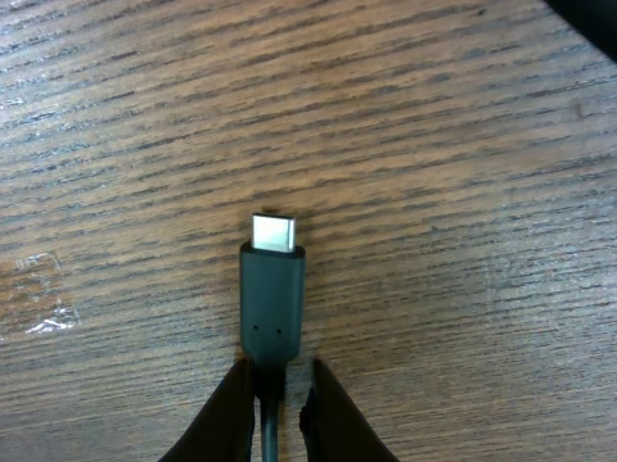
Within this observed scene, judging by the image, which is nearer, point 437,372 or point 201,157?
point 201,157

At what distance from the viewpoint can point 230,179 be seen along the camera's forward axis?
0.249 ft

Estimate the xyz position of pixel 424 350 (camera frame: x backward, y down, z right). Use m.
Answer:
(-0.093, 0.026, 0.025)

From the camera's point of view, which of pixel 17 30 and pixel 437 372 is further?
pixel 437 372

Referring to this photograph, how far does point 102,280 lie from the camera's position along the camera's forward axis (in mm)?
83

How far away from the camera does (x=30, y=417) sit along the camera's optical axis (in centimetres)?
9.8

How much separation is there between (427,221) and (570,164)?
27 mm

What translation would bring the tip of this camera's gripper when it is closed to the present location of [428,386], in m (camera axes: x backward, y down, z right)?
(-0.003, 0.002, 0.034)

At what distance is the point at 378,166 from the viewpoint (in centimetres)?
7.6

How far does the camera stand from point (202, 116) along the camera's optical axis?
7.1 cm

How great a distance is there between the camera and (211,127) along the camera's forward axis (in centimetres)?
7.2

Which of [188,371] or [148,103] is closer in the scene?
[148,103]

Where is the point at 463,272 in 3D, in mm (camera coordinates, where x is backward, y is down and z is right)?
(-86, 8, 31)

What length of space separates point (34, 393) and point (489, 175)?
111 mm

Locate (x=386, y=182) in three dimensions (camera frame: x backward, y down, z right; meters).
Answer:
(-0.077, -0.009, 0.014)

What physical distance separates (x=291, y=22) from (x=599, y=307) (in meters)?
0.08

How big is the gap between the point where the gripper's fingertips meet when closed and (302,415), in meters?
0.01

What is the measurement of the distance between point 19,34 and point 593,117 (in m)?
0.10

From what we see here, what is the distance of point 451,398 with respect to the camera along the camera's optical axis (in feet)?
0.33

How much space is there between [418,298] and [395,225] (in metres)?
0.02

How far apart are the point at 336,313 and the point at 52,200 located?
6.0 cm

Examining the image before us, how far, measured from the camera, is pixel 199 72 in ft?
0.22

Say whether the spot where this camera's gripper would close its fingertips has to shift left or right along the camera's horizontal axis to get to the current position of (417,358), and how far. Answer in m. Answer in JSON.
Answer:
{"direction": "right", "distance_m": 0.030}

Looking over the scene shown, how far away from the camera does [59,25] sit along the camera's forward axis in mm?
64
